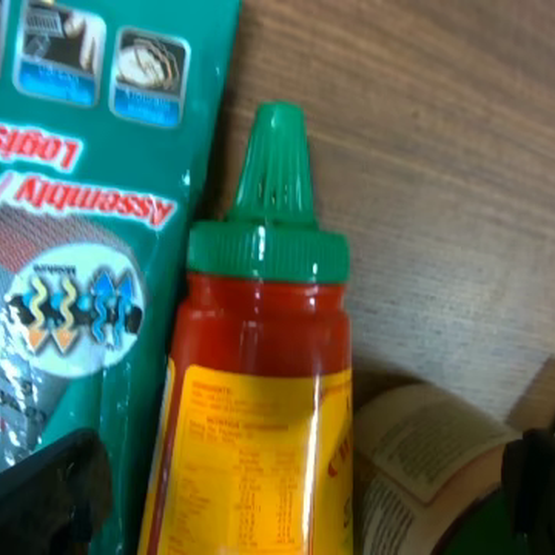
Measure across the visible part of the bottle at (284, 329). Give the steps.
Physical size ≈ 4.1 cm
Endpoints: (176, 329), (349, 329)
Size in pixels = 349 - 176 = 173 px
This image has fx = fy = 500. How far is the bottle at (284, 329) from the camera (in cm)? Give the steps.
Distance from the camera = focal length × physical size / size in pixels = 500 × 4.1 / 173 = 11.8 cm
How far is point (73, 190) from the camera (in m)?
0.11
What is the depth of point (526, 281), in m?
0.19
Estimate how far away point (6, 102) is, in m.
0.10
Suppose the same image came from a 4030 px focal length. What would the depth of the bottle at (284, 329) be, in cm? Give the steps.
Distance from the camera = focal length × physical size / size in pixels = 4030 × 4.1 / 173 = 95.5 cm
